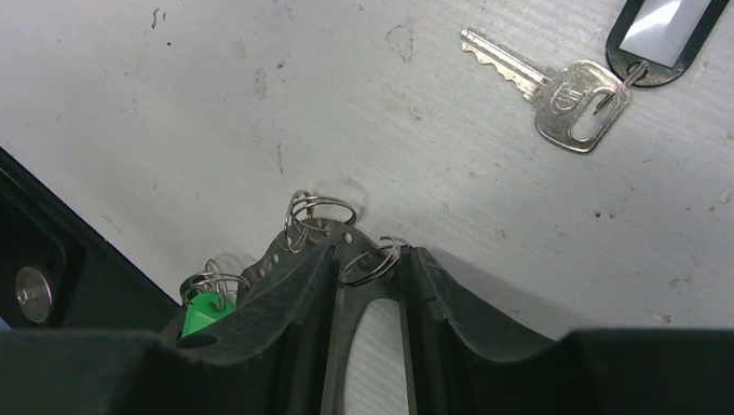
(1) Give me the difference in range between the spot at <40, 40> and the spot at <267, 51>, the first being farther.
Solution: The depth offset of the spot at <40, 40> relative to the spot at <267, 51> is 5.8 centimetres.
